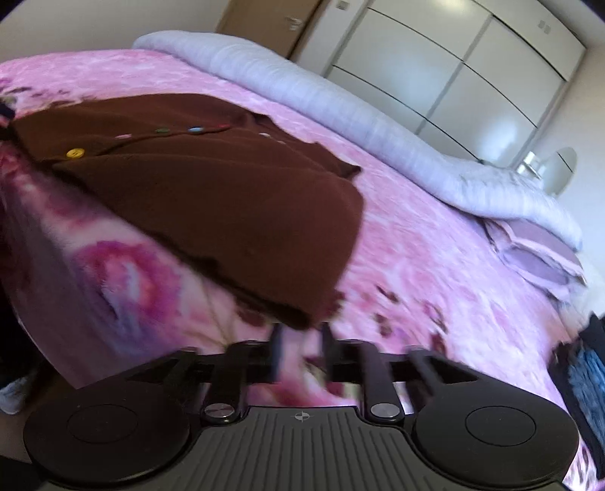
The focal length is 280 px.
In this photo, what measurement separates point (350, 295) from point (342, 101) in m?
0.75

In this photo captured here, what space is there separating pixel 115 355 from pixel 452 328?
34.3 cm

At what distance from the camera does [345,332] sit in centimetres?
21.8

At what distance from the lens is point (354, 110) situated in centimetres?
77.0

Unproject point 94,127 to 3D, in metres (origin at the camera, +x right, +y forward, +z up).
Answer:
(-0.259, 0.242, 0.164)

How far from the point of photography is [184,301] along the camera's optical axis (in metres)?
0.17

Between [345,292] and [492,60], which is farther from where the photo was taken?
[492,60]

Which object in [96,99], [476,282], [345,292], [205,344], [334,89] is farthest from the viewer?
[334,89]

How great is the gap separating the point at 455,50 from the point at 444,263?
1.98 m

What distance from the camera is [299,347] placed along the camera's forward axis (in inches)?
6.71

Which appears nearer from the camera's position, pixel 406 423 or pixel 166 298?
pixel 406 423

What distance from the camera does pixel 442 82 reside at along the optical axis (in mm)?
1557

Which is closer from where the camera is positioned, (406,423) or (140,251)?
(406,423)

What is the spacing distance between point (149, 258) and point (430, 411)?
19.0cm

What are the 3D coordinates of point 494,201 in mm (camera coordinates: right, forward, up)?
(602, 741, 194)

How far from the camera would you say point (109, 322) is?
0.456 feet

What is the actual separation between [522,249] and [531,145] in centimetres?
152.8

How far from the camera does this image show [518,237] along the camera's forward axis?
0.70 meters

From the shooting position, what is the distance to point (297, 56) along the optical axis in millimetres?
1729

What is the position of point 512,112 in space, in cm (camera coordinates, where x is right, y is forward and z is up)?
(155.3, 146.0, 112.5)

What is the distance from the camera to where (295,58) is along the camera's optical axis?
5.708ft

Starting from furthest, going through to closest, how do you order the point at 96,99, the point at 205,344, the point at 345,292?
the point at 96,99, the point at 345,292, the point at 205,344

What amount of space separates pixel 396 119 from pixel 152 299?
2.12 meters
